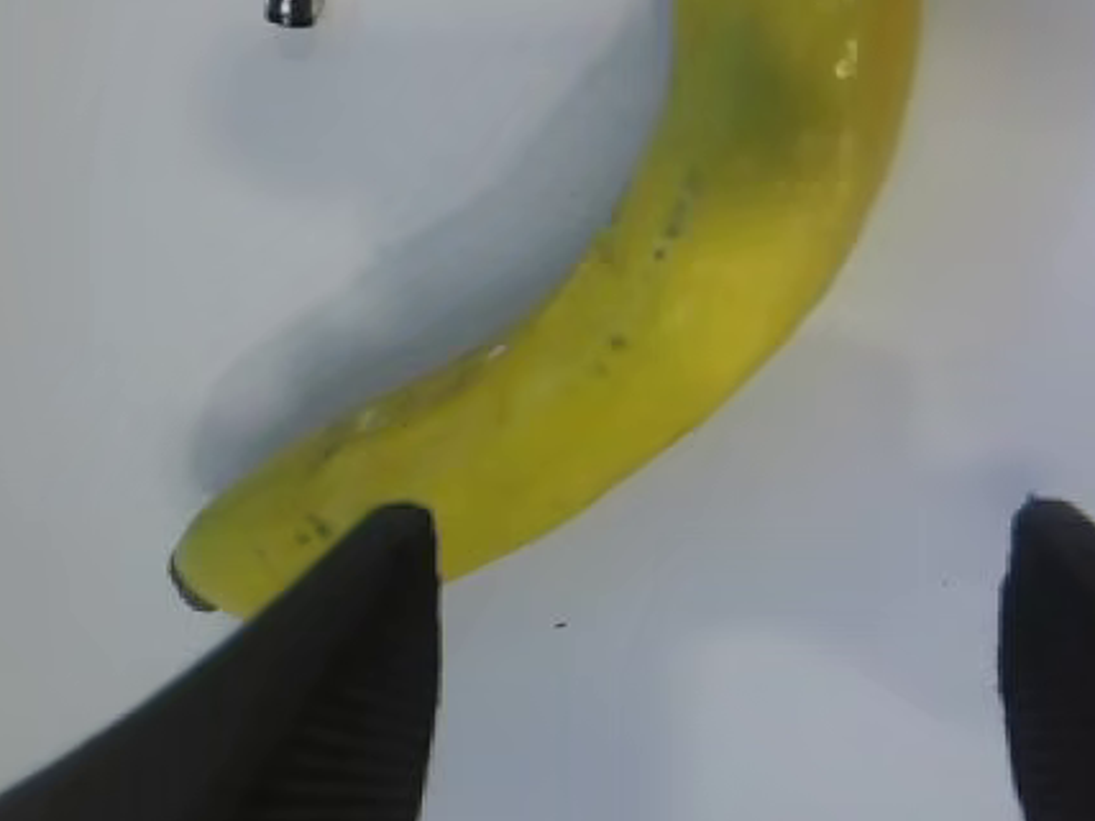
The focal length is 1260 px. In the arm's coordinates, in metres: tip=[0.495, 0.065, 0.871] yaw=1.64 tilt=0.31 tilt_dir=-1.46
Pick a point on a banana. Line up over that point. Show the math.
Banana: at (720, 177)
Where the gripper would land: (898, 248)
Offset right in the picture ≈ -0.019 m
Offset up in the picture ≈ 0.022 m
Picture right, in the arm's axes = (cos(yaw), sin(yaw)) = (cos(1.64), sin(1.64)) = (-0.069, 0.998)
Picture up, in the arm's axes = (-sin(yaw), cos(yaw)) = (-0.998, -0.069)
Move = offset right * picture right + offset up * picture up = -0.019 * (-0.069, 0.998) + 0.022 * (-0.998, -0.069) = (-0.021, -0.020) m
Target = tip + move = (0.495, 0.065) + (-0.021, -0.020) = (0.474, 0.045) m
Distance to move = sqrt((-0.021)^2 + (-0.020)^2) = 0.029 m
Lined up before the move (within 0.02 m)? 0.029 >= 0.02, so no
